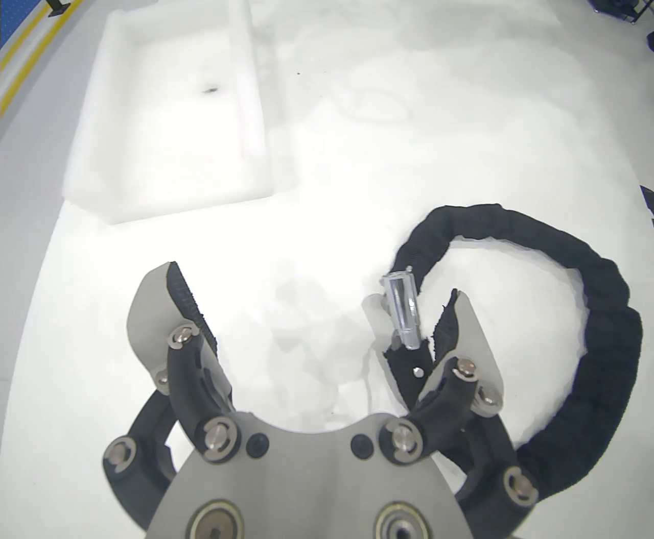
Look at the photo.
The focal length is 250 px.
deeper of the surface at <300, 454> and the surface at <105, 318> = surface at <105, 318>
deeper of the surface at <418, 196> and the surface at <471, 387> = surface at <418, 196>
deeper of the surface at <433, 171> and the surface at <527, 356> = surface at <433, 171>
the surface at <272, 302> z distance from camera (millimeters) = 198
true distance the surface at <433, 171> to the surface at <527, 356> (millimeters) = 175
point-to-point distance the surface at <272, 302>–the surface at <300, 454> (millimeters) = 145
